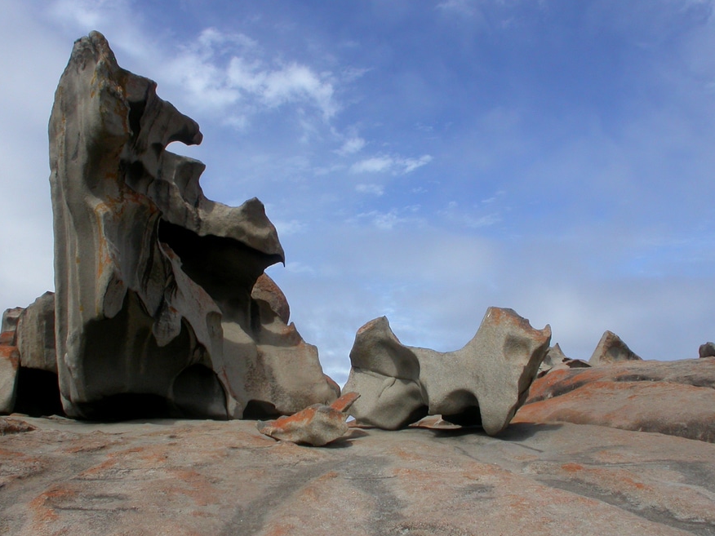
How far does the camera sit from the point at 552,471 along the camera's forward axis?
12.8 feet

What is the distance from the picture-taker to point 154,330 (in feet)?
18.6

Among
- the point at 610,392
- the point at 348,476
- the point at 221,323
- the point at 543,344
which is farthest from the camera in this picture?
the point at 221,323

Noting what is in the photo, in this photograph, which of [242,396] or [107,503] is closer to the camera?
[107,503]

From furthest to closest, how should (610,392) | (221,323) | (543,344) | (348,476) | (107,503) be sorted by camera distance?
(221,323), (610,392), (543,344), (348,476), (107,503)

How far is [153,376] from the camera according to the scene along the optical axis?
594cm

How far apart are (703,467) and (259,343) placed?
483 cm

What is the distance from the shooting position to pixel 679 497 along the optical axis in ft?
10.7

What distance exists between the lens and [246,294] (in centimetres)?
790

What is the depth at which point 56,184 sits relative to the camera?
222 inches

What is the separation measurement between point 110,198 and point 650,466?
3.99 meters

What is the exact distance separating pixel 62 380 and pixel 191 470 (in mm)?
2680

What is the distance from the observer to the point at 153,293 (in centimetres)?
569

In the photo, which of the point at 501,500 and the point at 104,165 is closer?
the point at 501,500

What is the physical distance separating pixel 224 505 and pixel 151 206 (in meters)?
3.15

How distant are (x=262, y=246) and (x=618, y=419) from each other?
3822 mm

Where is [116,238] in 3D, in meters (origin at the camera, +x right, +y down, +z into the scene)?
(-1.76, -0.21, 5.38)

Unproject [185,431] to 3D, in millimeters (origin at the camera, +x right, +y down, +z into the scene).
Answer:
(-1135, 1083, 4876)

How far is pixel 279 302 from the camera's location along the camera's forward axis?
345 inches

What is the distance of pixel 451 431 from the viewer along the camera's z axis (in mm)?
5413

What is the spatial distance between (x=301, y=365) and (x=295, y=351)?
0.23 metres

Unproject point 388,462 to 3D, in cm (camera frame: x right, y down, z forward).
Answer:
(16, 105, 401)

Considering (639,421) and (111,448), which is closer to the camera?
(111,448)
